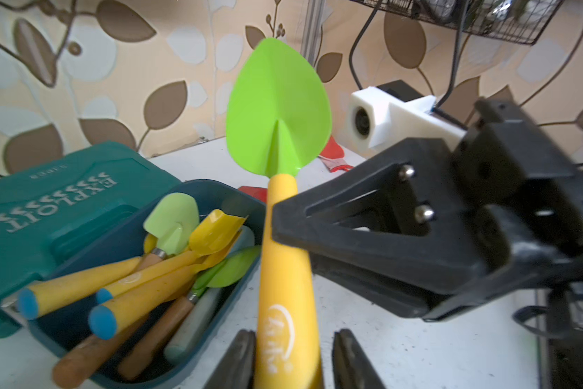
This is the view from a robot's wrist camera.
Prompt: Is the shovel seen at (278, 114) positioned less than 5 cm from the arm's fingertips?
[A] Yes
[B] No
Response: B

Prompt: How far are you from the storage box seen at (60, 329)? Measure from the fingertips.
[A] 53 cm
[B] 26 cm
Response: B

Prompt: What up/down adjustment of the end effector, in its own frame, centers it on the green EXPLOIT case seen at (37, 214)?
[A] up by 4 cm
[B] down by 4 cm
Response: B

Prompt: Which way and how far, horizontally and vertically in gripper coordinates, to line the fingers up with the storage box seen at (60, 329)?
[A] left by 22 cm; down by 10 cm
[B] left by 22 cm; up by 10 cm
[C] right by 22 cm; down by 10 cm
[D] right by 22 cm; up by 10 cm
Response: A

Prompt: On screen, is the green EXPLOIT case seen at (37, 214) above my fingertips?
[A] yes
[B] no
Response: A

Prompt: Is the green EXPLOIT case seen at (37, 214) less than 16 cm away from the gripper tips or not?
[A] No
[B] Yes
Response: A

